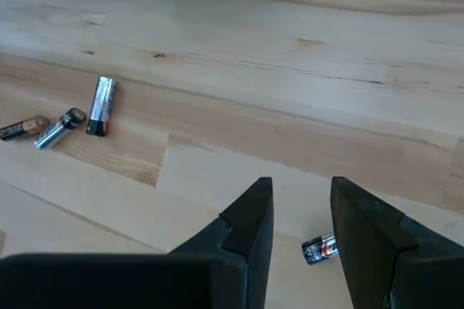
<question>Hey, if someone wanted to slide the black-and-copper battery at (107, 83) so it lines up with the gripper, would they push it right or left in the photo?</question>
<answer>right</answer>
<question>Is the small battery at (75, 116) situated within 10 cm of the tips of the gripper's fingers, straight-line? True or false?</question>
<answer>false</answer>
